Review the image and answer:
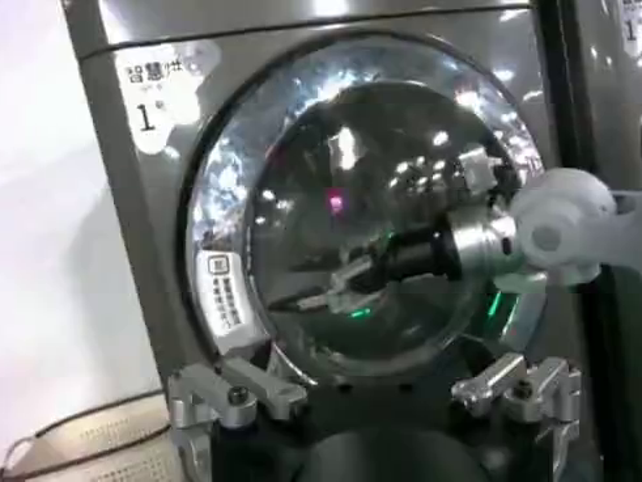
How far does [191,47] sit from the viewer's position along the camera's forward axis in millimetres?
541

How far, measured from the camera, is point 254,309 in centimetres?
56.7

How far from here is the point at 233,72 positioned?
553 mm

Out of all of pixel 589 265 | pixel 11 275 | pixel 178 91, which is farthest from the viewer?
pixel 11 275

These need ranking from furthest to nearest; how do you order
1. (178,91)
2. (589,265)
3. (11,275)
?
(11,275) > (178,91) > (589,265)

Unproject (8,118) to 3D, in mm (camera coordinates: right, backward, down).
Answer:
(-805, -1170, -316)

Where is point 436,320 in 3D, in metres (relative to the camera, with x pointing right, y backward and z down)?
(0.164, -0.604, 0.113)

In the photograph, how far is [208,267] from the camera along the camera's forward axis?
0.551 metres

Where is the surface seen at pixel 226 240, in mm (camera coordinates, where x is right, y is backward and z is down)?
(-118, -557, -1)

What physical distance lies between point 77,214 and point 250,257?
2.795 feet

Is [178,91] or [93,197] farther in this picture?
[93,197]

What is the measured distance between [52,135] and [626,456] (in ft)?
4.943

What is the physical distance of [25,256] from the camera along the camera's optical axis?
46.77 inches

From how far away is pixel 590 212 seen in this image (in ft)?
1.182

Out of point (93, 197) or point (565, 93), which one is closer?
point (565, 93)

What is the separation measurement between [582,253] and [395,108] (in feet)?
1.106

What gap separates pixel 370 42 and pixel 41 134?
39.46 inches

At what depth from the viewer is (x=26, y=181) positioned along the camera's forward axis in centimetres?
118.5

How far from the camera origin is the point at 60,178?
1.200m

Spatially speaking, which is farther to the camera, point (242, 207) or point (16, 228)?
point (16, 228)

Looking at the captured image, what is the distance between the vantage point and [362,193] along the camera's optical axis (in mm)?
599

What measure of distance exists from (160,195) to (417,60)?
39.1 centimetres

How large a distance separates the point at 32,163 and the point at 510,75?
1.181 meters
